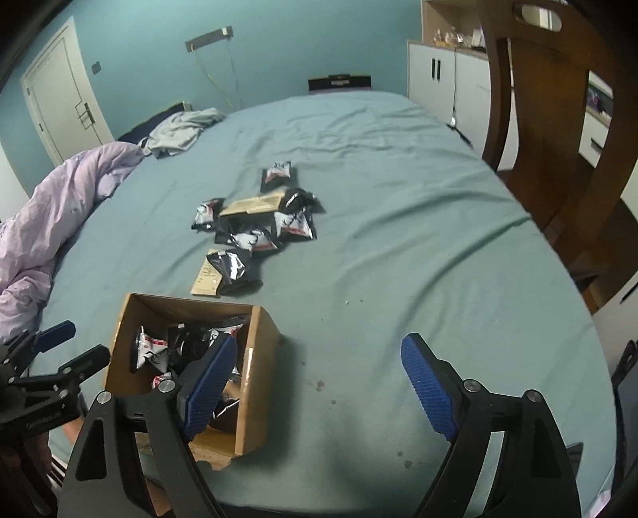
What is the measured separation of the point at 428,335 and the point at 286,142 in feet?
1.66

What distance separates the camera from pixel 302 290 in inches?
11.47

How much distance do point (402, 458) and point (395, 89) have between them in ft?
6.53

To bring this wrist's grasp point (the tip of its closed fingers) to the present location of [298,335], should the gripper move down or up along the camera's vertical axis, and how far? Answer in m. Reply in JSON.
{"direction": "down", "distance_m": 0.034}

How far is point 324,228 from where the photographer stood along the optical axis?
0.34m

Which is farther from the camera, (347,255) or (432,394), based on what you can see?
(347,255)

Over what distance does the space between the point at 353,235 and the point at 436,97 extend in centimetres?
145.6

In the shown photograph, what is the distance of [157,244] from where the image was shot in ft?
1.22

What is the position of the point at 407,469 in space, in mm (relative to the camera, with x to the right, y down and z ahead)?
(84, 190, 165)

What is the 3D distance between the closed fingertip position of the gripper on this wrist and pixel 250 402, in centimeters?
9.3

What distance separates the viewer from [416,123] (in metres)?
0.53

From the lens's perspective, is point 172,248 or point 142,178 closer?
point 172,248

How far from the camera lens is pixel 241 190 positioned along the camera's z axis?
1.378 ft

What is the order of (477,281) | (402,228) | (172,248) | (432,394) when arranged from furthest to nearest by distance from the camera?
(172,248), (402,228), (477,281), (432,394)

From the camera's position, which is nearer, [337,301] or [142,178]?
[337,301]

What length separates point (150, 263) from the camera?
34.6cm

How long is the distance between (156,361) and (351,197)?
0.36 meters

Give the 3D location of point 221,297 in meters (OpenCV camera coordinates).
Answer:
(-0.126, 0.034, 0.298)

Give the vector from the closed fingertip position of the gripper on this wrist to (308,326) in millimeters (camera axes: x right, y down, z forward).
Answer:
(-13, 25, 136)

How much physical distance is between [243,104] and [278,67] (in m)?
0.37

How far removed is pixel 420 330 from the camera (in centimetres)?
24.2

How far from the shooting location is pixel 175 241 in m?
0.37

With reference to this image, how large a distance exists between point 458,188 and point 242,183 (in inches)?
15.48

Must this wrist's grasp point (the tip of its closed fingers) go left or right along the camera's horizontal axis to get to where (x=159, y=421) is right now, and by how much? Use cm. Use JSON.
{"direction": "left", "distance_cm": 4.8}

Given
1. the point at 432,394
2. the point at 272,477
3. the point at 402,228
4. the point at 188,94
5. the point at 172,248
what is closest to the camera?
the point at 432,394

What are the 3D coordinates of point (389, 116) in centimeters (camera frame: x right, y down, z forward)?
(19.7, -42.9, 56.7)

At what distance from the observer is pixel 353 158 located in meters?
0.44
